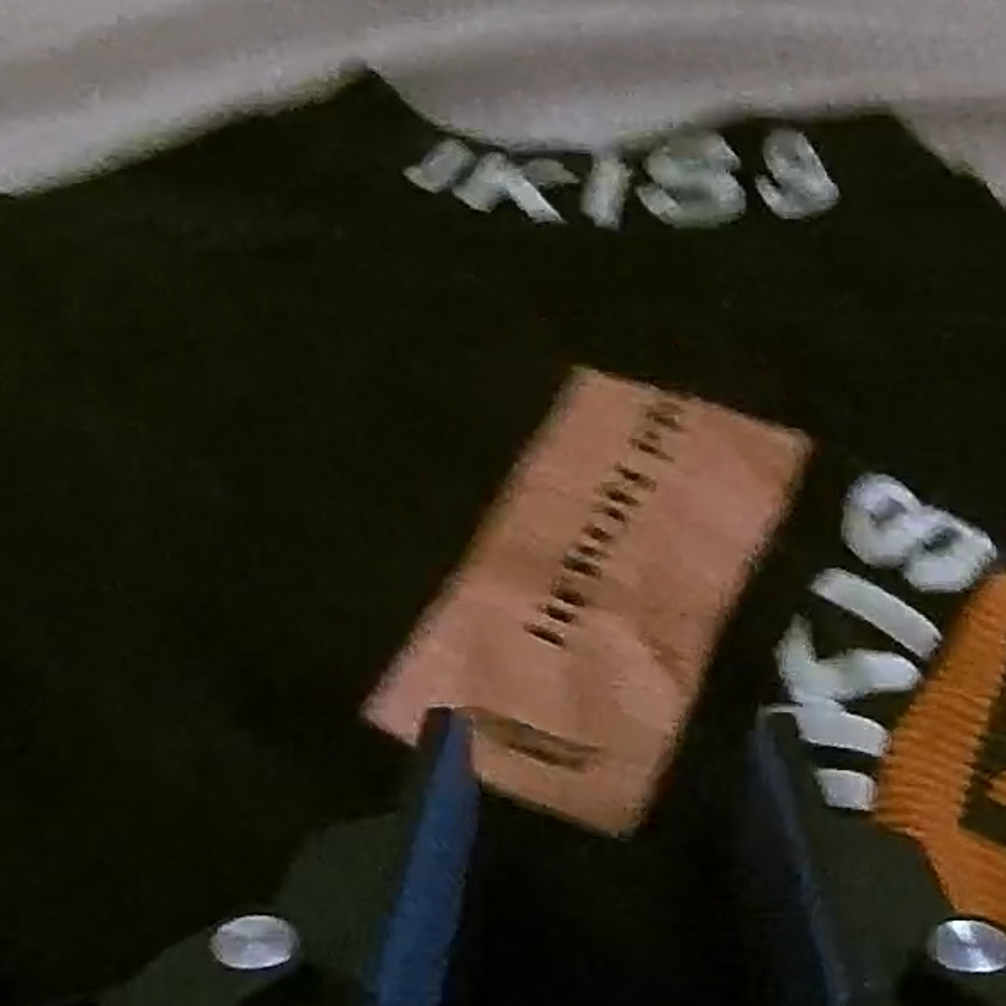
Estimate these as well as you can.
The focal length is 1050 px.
The real-world width of the peach label at [600, 559] is close to 4.1 cm.
